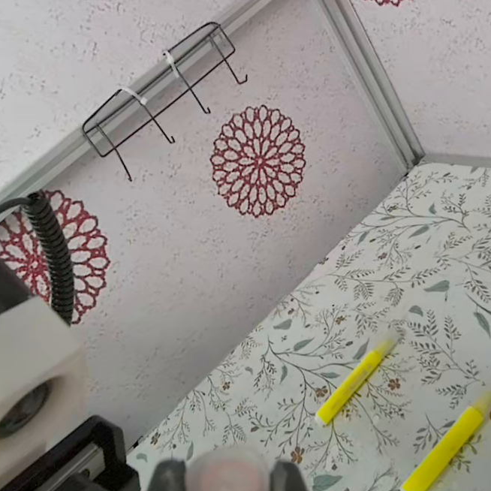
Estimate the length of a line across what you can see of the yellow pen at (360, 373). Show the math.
Actual size ~ 12.9 cm
Edge pixels: (320, 420), (395, 333)
Apparent size = sqrt((395 - 320)**2 + (420 - 333)**2) = 115 px
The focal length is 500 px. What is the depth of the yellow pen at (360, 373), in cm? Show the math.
Depth = focal length * actual size / apparent size = 500 * 12.9 / 115 = 56.1 cm
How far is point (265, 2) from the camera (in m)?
0.764
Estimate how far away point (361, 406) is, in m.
0.543
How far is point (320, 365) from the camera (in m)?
0.624
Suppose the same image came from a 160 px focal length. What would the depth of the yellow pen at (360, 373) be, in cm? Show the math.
Depth = focal length * actual size / apparent size = 160 * 12.9 / 115 = 17.9 cm
